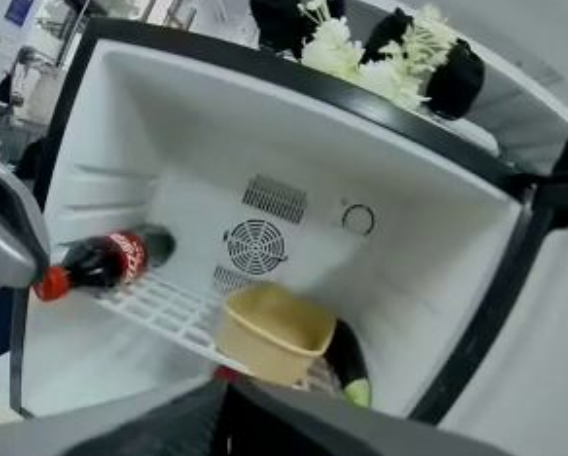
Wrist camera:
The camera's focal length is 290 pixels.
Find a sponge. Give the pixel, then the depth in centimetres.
No sponge in this image
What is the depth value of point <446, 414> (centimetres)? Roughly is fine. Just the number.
18
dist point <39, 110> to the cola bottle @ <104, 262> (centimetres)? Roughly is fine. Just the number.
441
